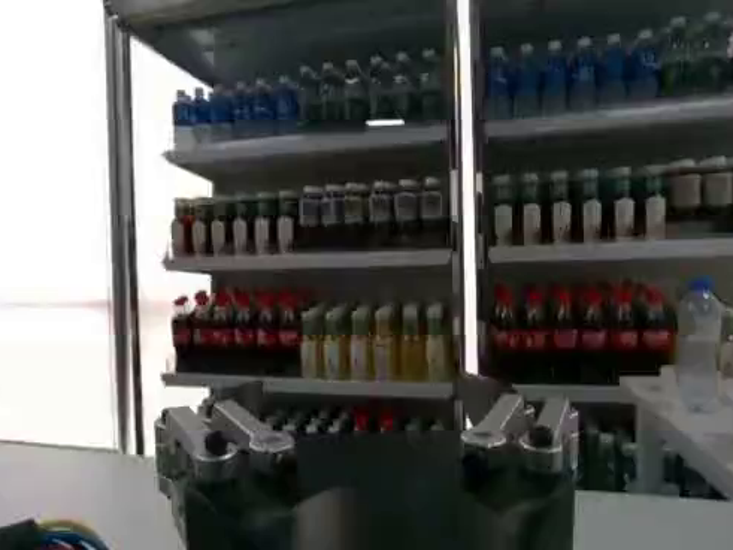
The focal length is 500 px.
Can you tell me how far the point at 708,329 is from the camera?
840 mm

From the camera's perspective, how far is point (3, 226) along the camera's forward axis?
245.7 centimetres

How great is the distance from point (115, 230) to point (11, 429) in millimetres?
1250

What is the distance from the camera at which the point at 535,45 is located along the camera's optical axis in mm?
1439

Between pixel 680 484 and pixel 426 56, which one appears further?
pixel 426 56

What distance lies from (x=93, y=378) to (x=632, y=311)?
2334 millimetres

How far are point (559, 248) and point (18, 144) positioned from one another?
2578 mm

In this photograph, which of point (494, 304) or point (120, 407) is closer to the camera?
point (494, 304)

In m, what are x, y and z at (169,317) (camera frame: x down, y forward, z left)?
(0.196, 2.237, 0.907)

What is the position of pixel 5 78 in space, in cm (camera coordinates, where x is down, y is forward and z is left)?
(-98.3, 241.6, 181.4)

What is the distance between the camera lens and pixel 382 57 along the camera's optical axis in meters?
1.457

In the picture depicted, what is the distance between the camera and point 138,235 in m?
2.276

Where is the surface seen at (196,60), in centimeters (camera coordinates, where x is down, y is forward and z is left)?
(-72.0, 165.5, 57.5)

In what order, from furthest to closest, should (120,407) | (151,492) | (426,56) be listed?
(120,407) > (426,56) > (151,492)

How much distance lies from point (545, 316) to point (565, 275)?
0.318 m

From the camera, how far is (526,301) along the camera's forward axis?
4.365 ft

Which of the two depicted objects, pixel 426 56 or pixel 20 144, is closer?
pixel 426 56

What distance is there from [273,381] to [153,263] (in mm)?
1170

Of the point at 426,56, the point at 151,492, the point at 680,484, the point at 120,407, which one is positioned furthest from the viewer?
the point at 120,407

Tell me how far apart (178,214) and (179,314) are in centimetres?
31.5

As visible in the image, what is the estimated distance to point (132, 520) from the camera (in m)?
0.509

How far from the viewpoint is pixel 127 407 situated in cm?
225.8

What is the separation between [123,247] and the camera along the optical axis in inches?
88.76
